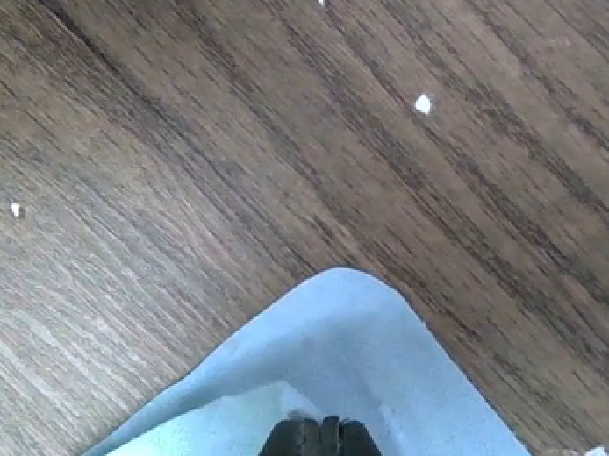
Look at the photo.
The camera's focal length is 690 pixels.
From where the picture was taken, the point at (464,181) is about 0.116 meters away.
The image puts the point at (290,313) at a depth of 0.119 meters.
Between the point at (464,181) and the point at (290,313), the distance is 0.037 meters.
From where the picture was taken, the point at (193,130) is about 0.116 meters away.
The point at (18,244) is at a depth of 0.120 meters.
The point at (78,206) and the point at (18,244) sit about 0.013 meters from each other.
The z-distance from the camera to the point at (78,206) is 0.119 meters.
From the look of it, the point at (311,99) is 0.115 meters from the camera.
